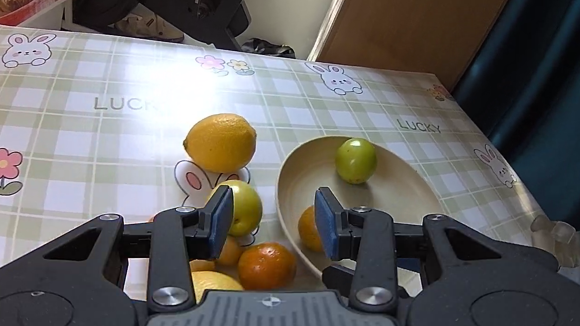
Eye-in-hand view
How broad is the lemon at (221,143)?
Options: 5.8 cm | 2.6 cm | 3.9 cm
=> 5.8 cm
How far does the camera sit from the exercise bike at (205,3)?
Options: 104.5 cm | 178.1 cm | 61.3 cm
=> 104.5 cm
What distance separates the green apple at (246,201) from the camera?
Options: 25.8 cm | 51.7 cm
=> 25.8 cm
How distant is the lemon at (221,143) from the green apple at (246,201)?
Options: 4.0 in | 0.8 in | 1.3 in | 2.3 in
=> 2.3 in
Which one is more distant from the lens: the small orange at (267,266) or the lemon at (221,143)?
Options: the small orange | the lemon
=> the lemon
